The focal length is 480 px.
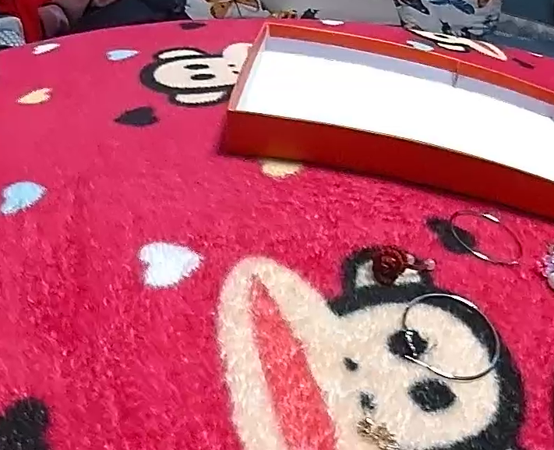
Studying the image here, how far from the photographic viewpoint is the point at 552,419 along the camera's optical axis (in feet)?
0.577

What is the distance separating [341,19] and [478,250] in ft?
5.467

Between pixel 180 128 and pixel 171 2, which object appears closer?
pixel 180 128

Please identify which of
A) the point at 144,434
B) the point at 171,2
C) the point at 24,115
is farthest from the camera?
the point at 171,2

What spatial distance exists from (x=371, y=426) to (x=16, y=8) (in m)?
1.467

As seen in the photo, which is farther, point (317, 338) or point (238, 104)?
point (238, 104)

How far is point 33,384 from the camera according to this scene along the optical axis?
171 millimetres

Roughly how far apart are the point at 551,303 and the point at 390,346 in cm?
11.0

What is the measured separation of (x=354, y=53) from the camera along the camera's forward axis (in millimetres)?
433

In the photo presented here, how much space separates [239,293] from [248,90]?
20.7 cm

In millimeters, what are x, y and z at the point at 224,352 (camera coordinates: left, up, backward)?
(22, -52, -190)

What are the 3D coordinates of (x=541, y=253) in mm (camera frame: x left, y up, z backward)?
(-165, -8, -270)

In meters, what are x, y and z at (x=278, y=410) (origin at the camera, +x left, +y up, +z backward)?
(-0.001, -0.070, -0.171)

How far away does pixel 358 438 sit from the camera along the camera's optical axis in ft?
0.540

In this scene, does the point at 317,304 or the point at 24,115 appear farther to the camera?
the point at 24,115

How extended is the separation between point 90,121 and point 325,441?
28.4 centimetres

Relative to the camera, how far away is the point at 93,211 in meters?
0.255

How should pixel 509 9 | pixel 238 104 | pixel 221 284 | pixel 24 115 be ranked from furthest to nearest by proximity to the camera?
pixel 509 9
pixel 24 115
pixel 238 104
pixel 221 284

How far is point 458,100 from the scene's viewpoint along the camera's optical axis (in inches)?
16.23

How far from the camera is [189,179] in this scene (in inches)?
11.06

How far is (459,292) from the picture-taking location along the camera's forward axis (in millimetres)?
229

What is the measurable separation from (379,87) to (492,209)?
0.529ft

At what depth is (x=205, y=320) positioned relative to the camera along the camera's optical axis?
202 mm
